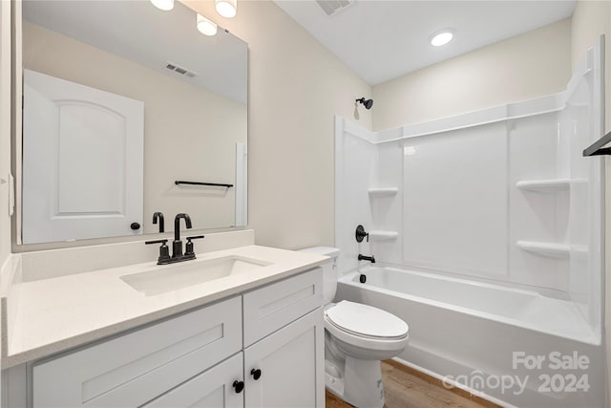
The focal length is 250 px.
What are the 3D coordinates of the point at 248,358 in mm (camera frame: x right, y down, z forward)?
(-180, 489, 781)

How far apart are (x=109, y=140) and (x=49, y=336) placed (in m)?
0.80

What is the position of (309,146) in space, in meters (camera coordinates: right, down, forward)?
(0.03, -0.45, 1.95)

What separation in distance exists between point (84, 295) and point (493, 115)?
2.73 m

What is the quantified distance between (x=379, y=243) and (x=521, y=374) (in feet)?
4.76

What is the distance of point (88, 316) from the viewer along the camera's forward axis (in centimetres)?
54

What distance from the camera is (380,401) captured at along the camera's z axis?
1.39 m

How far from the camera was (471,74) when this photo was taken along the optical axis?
2.17m

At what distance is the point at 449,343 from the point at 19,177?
7.50ft

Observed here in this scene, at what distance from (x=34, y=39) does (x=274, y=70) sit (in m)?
1.14

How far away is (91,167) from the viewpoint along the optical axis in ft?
3.13

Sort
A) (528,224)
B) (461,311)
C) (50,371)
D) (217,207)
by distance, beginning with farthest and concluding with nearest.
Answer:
1. (528,224)
2. (461,311)
3. (217,207)
4. (50,371)

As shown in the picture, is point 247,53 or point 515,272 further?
point 515,272

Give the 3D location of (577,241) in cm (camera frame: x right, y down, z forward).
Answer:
(168, 23, 153)

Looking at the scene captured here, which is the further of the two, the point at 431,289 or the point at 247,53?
the point at 431,289

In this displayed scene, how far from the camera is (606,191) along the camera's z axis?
1.16 m

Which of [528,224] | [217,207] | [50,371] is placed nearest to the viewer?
[50,371]

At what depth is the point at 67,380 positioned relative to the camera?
470 millimetres

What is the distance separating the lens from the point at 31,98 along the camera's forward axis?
33.3 inches

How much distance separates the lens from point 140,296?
658 millimetres

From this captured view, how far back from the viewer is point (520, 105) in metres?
1.94

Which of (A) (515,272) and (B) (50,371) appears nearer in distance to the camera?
(B) (50,371)

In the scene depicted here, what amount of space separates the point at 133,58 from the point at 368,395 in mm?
2046
